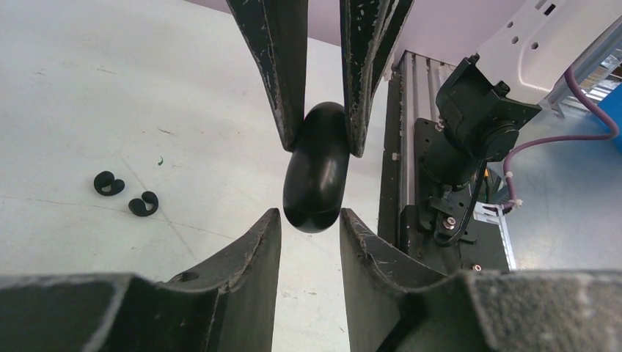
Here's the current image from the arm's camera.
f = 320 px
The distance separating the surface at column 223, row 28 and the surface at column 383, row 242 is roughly 550 millimeters.
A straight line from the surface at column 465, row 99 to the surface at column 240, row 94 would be 288 millimeters long.
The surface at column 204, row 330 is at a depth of 55 millimeters.
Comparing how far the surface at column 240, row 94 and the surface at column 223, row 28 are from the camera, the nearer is the surface at column 240, row 94.
